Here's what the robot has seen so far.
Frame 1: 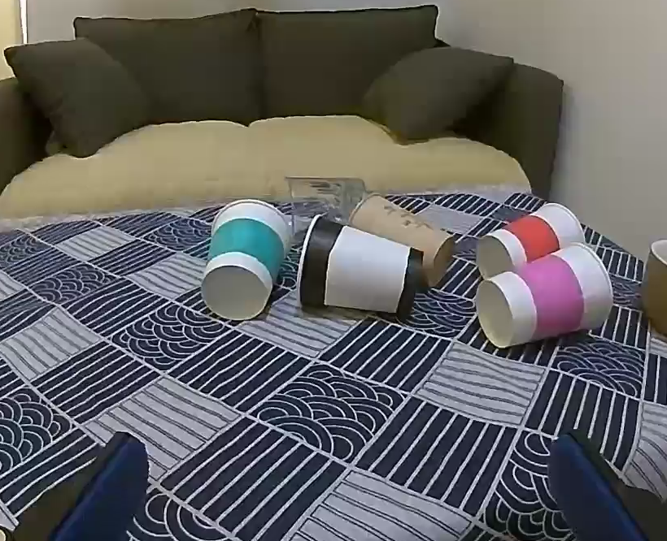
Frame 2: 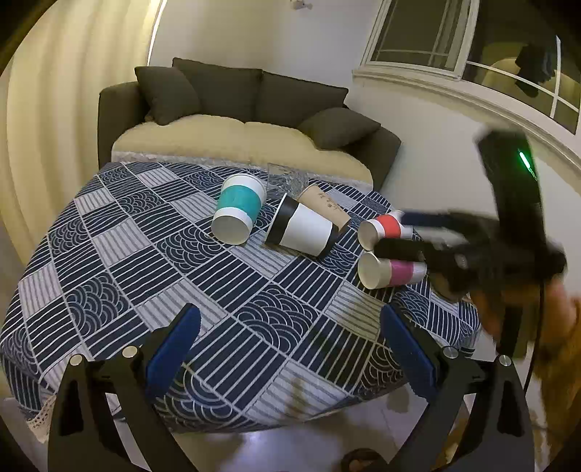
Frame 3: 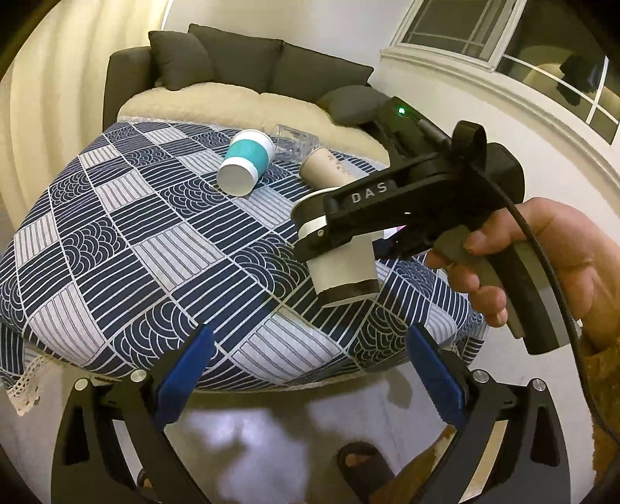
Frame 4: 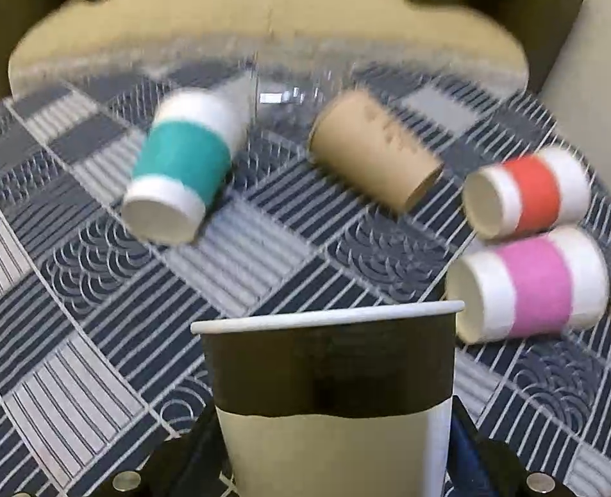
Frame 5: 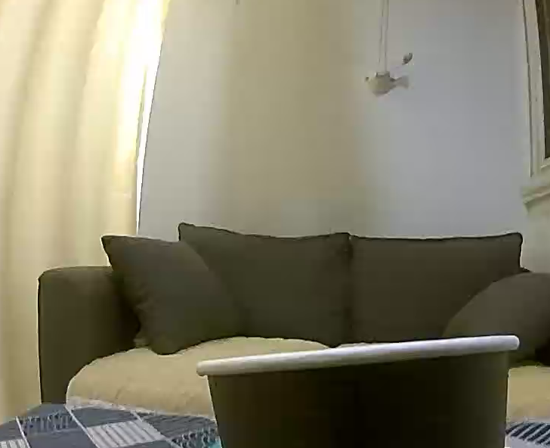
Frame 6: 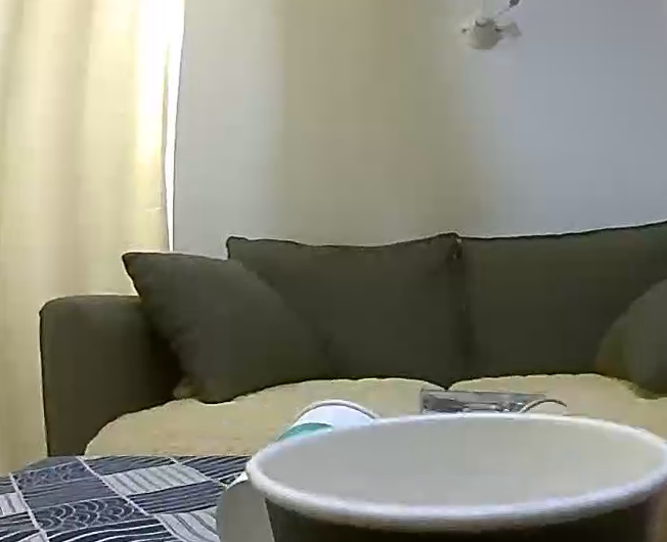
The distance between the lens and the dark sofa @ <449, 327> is 52 in.
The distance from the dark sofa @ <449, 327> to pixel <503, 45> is 30 in.
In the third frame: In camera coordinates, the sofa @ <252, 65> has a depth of 35 in.
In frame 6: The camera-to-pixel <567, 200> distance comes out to 58 in.
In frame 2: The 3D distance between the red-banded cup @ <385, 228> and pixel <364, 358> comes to 9 in.
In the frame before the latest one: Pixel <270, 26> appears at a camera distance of 65 in.
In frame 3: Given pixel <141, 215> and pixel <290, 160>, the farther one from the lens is pixel <290, 160>.
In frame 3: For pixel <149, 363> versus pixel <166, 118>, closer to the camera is pixel <149, 363>.
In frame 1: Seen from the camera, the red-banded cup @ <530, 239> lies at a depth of 17 in.
